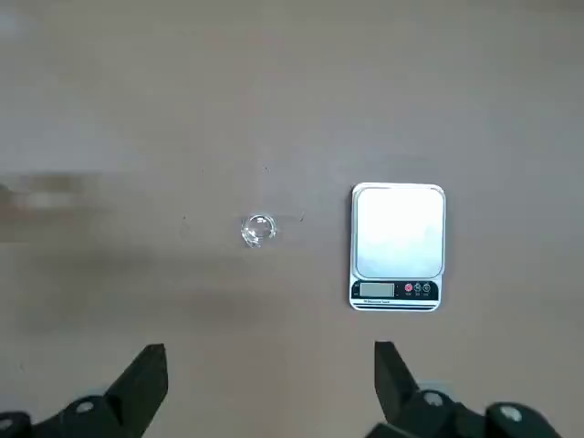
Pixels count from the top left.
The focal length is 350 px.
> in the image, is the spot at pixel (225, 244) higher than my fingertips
Yes.
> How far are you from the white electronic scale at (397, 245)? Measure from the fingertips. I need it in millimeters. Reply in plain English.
The fingertips are 426 mm from the white electronic scale at (397, 245).
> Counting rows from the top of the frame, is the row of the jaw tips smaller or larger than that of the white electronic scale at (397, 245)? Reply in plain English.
The row number is larger for the jaw tips.
